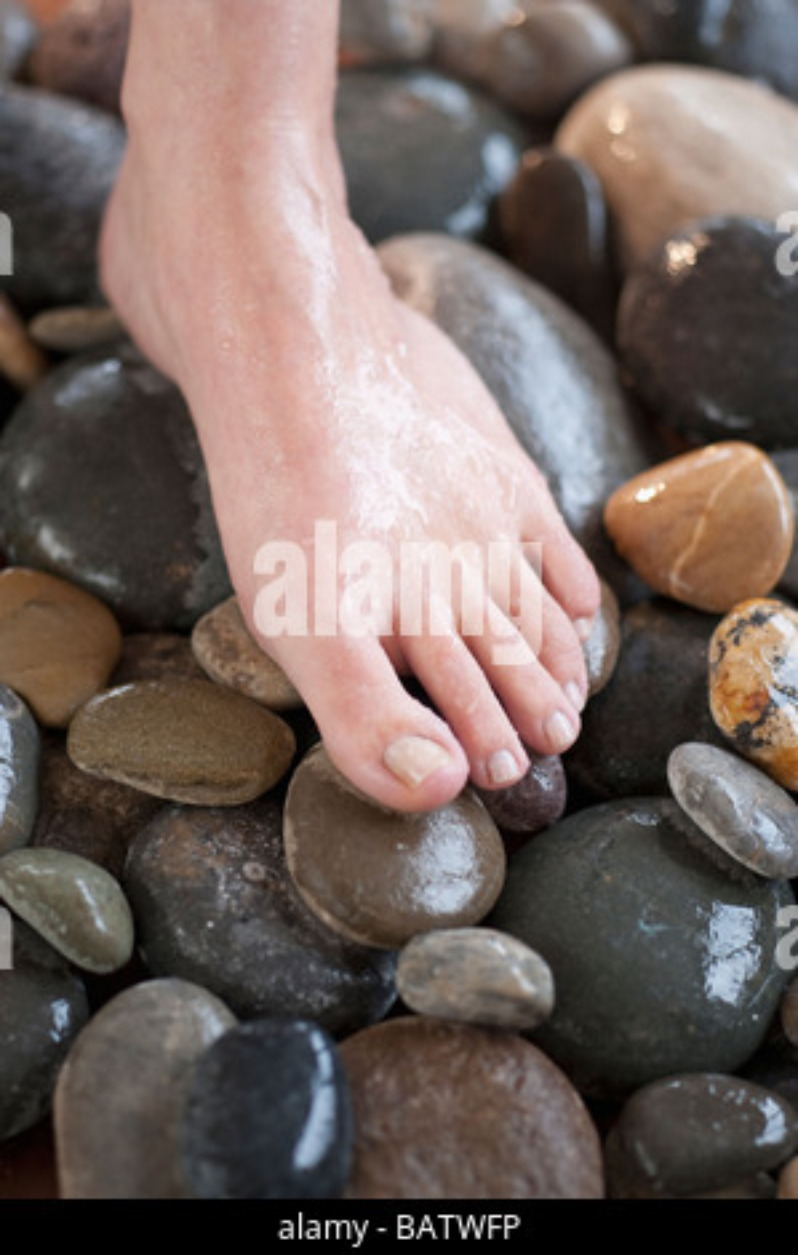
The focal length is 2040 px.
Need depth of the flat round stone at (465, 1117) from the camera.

about 52.6 cm

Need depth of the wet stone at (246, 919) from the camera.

about 56.7 cm

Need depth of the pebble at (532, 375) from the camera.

about 72.3 cm

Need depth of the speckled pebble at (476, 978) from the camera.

about 53.1 cm

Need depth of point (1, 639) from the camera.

about 63.2 cm

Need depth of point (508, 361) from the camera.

about 72.2 cm

